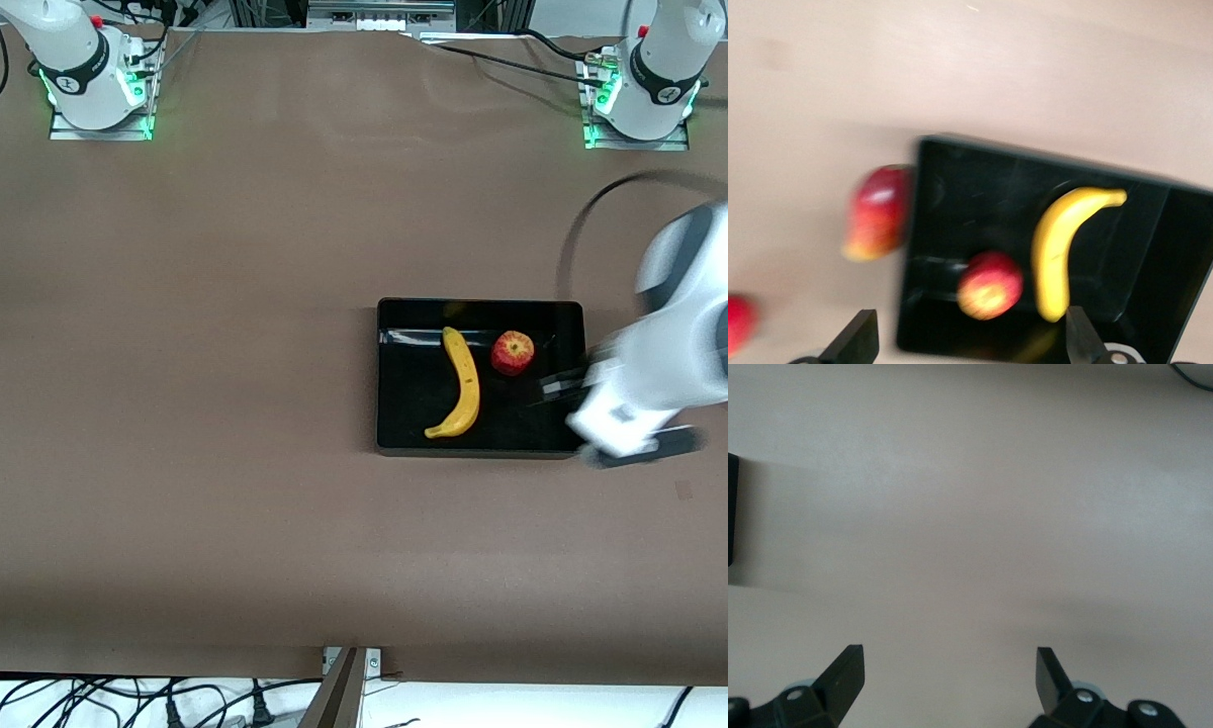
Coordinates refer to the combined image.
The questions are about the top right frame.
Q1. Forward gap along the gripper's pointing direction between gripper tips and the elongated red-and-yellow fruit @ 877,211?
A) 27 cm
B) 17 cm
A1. B) 17 cm

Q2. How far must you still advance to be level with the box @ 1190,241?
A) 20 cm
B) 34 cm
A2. A) 20 cm

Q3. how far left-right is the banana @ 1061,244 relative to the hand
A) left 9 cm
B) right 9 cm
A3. B) right 9 cm

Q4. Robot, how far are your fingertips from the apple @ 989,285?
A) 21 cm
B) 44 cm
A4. A) 21 cm

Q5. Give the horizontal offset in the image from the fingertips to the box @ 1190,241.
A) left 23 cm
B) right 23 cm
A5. B) right 23 cm

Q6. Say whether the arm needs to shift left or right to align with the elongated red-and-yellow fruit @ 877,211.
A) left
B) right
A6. A) left

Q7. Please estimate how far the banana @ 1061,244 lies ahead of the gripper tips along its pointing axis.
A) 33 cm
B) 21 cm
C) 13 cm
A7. B) 21 cm

